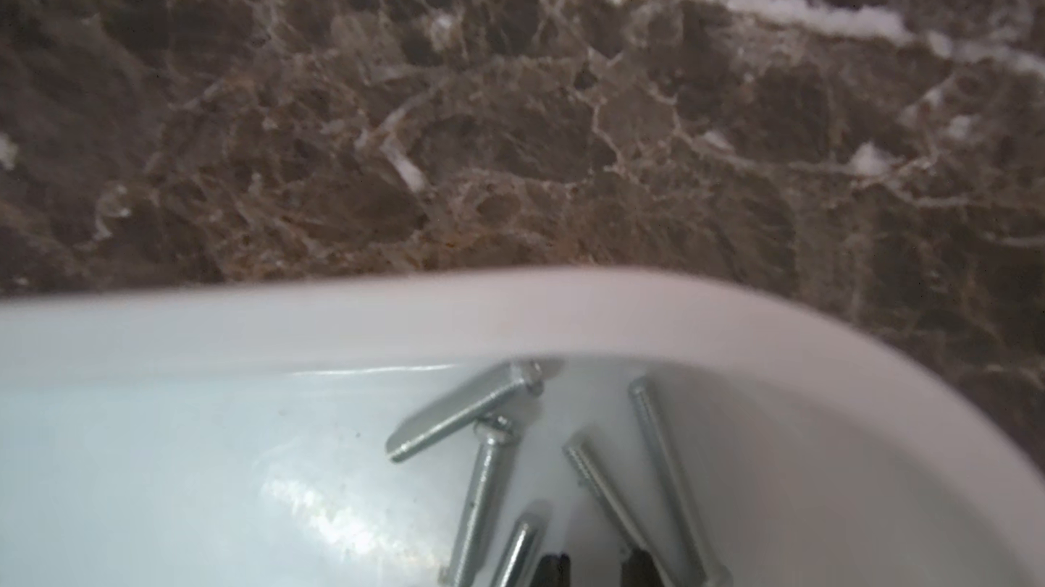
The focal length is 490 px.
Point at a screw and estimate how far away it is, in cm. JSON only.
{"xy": [489, 390], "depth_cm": 9.7}
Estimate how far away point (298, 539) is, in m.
0.100
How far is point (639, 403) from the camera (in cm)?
9.8
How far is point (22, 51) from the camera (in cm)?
9.4
